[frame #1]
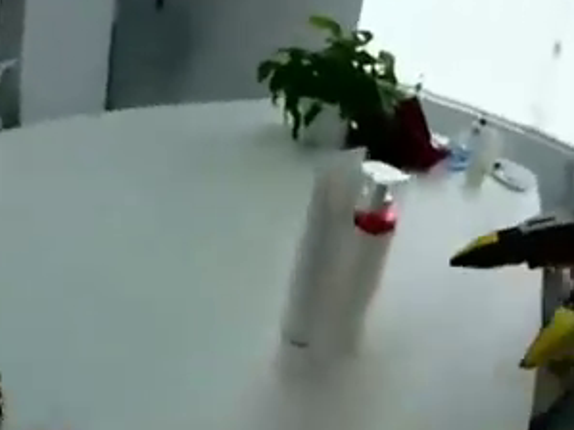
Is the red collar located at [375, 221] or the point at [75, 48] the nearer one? red collar located at [375, 221]
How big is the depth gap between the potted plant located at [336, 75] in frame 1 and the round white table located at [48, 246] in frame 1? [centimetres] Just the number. 51.6
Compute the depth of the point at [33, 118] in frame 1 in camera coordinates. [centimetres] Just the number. 237.2
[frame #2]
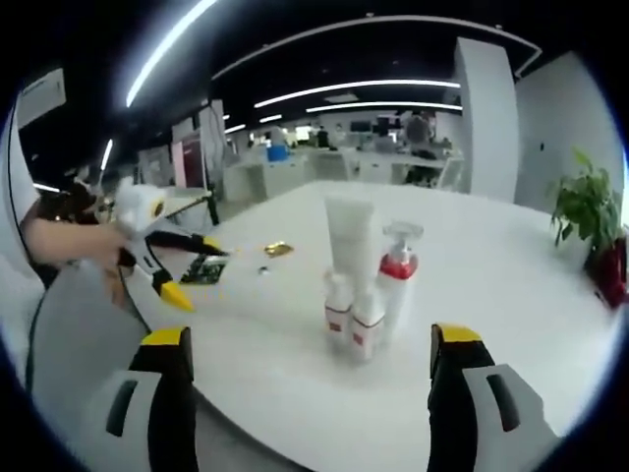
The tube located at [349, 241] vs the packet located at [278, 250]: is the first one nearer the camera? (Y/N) Y.
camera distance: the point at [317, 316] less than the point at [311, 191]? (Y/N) Y.
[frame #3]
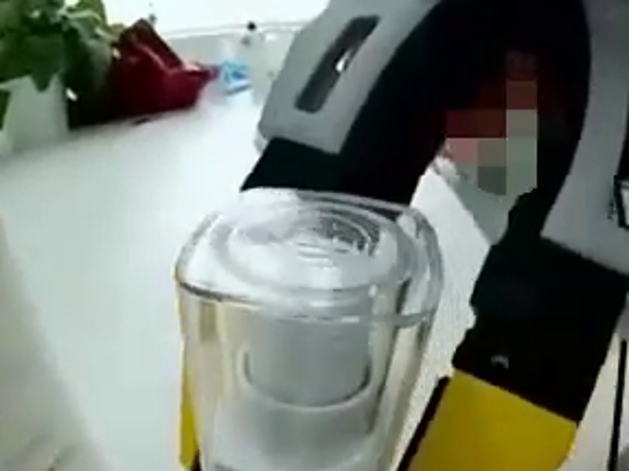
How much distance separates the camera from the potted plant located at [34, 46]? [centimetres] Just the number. 58.7
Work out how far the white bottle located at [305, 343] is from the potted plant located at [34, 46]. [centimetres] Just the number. 75.4
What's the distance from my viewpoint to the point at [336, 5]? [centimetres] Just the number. 9.8
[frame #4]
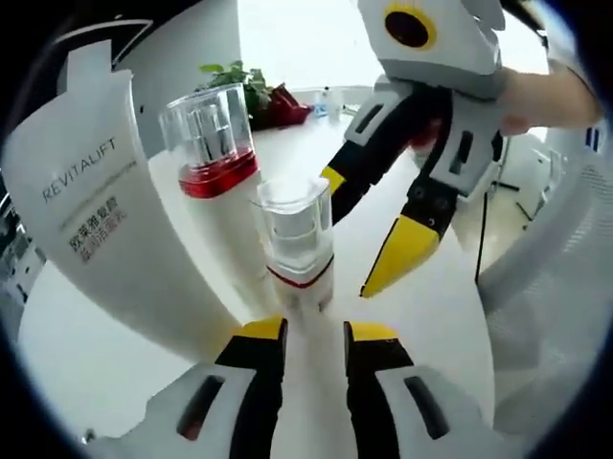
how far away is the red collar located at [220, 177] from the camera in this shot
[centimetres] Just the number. 8.4
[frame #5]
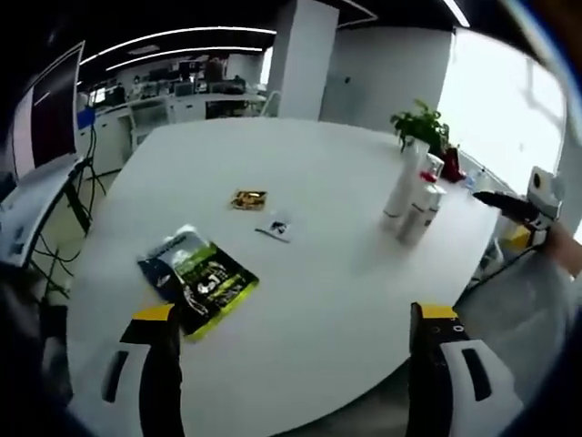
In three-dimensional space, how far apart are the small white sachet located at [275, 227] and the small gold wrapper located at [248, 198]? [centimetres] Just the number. 9.3
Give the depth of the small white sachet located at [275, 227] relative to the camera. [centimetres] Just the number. 32.2
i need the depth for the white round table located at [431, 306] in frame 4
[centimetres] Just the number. 15.2
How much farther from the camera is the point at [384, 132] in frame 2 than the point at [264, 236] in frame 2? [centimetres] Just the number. 336.2
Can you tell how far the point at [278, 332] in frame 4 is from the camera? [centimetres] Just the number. 9.0
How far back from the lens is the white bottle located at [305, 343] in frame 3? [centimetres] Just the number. 5.1
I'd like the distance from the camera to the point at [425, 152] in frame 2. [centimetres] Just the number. 259.0
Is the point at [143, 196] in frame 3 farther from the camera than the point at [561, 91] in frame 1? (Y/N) N.
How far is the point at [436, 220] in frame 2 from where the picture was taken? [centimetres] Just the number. 60.9
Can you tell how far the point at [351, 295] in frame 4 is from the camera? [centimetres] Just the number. 17.3
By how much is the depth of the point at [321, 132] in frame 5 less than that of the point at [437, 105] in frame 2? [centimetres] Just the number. 226.7
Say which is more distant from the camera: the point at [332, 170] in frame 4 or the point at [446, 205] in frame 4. point at [332, 170] in frame 4
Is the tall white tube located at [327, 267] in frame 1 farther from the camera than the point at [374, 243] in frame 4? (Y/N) Y.
